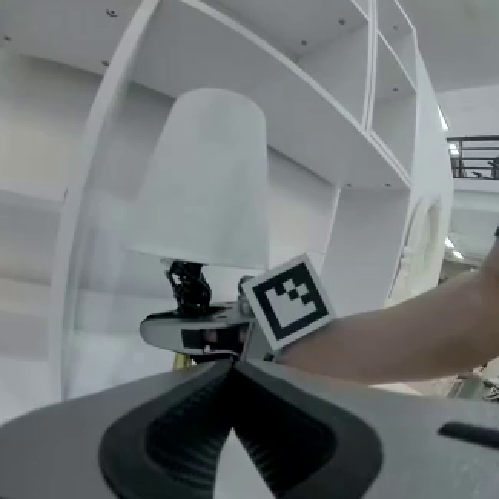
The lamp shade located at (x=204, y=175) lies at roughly 18.7 cm from the camera.
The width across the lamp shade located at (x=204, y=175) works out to 11.4 cm.
